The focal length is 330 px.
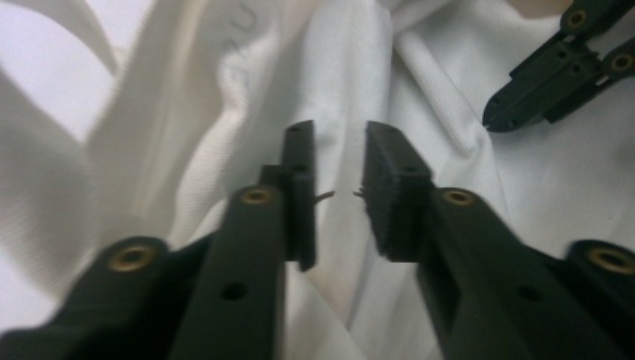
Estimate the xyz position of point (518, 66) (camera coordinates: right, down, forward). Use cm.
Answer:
(8.2, -4.6, 13.1)

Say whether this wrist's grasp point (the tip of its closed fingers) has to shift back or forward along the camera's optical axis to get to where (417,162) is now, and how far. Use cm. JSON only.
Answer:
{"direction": "back", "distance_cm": 2.4}

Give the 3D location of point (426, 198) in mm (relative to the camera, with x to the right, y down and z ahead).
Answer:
(26, 4, 78)

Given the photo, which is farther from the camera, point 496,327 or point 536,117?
point 536,117

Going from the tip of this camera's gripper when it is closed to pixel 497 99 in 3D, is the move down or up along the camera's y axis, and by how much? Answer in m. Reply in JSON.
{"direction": "up", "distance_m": 0.030}

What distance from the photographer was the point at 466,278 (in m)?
0.05

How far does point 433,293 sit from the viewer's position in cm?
7.0

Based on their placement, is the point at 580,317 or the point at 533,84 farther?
the point at 533,84

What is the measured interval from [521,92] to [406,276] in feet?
0.28

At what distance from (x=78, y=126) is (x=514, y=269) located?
0.22m

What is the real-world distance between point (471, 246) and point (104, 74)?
225mm

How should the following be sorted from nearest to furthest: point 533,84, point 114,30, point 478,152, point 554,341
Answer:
1. point 554,341
2. point 533,84
3. point 478,152
4. point 114,30

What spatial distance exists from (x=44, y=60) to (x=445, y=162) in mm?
252

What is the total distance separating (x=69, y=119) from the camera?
0.626ft

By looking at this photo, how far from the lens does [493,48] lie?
160 mm

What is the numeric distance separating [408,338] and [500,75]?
0.426 ft

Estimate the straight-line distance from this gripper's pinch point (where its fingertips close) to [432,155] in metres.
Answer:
0.07

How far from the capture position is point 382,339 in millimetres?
122

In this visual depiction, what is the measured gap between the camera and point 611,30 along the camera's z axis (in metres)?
0.12

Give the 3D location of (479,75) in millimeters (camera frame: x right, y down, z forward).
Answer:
(81, -52, 161)

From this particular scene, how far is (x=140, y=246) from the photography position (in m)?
0.06

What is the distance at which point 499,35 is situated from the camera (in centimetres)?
15.7

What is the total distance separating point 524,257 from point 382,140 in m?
0.05

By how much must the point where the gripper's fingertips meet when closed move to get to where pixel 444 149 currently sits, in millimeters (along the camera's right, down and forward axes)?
(54, -10, 43)

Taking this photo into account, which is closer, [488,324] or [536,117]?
[488,324]

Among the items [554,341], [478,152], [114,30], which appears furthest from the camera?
[114,30]

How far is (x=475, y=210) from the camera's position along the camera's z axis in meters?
0.07
